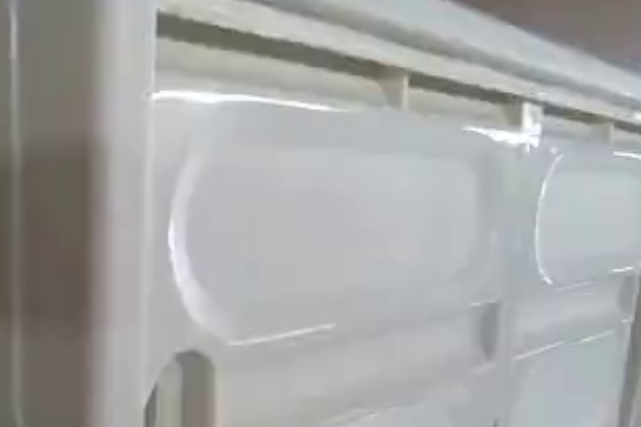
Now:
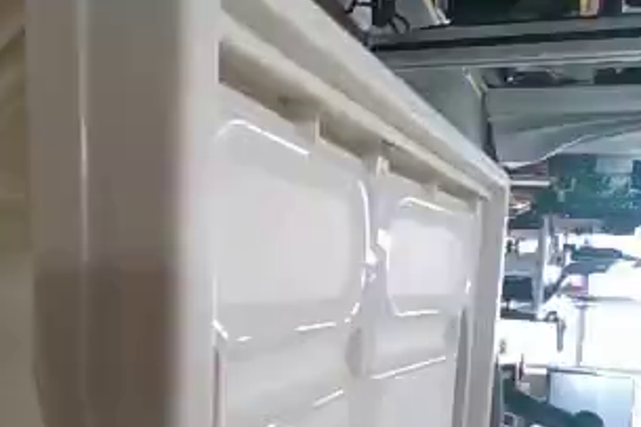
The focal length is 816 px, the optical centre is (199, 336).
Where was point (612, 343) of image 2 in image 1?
out of view
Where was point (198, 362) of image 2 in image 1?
moved
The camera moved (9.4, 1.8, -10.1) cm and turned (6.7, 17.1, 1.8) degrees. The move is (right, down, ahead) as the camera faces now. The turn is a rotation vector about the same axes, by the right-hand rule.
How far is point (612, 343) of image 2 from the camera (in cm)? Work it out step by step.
In image 1: out of view, so can't triangulate
Depth by eye ≈ 641.4 cm
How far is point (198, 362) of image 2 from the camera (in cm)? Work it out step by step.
In image 1: it moved, so can't triangulate
Depth by eye ≈ 11.8 cm
